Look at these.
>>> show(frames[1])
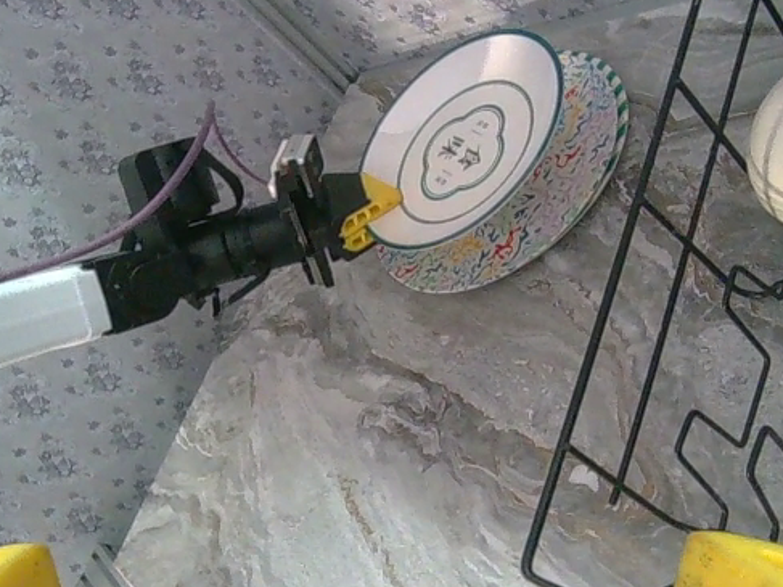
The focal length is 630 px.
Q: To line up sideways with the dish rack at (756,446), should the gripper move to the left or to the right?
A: right
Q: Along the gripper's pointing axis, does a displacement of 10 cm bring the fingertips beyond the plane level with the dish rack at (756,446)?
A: no
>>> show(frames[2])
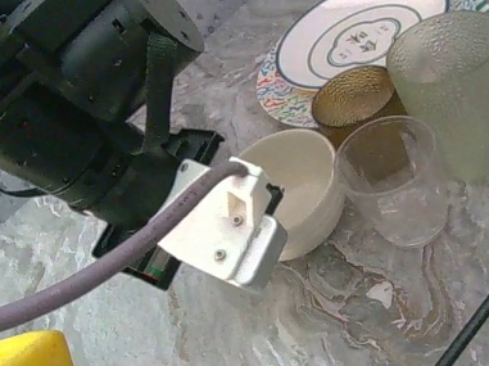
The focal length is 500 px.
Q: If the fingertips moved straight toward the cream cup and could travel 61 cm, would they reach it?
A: yes
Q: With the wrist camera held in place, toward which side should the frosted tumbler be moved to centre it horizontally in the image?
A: left
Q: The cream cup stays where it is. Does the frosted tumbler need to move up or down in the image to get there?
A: down
